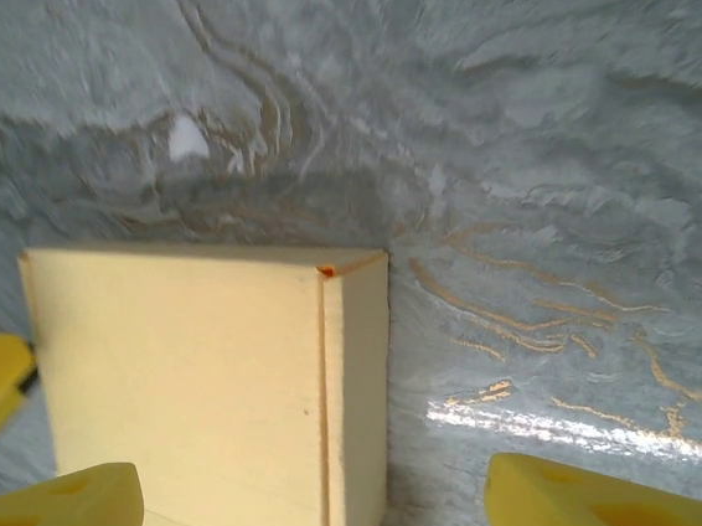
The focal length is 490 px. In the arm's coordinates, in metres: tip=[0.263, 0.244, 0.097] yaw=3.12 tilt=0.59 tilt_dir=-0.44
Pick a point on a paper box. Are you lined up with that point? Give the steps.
Paper box: pixel (218, 367)
Where the gripper would land: (440, 353)
Error right in the picture ≈ -0.061 m
Error up in the picture ≈ -0.002 m
Picture right, in the arm's axes = (cos(yaw), sin(yaw)) = (cos(3.12), sin(3.12)) = (-1.000, 0.022)
Picture up, in the arm's axes = (-sin(yaw), cos(yaw)) = (-0.022, -1.000)
Move = error right * picture right + error up * picture up = -0.061 * (-1.000, 0.022) + (-0.002) * (-0.022, -1.000) = (0.061, 0.001) m
New position = tip + move = (0.263, 0.244) + (0.061, 0.001) = (0.324, 0.245) m
Distance to move = sqrt(0.061^2 + 0.001^2) = 0.061 m
Lined up (within 0.02 m)? 0.061 >= 0.02, so no
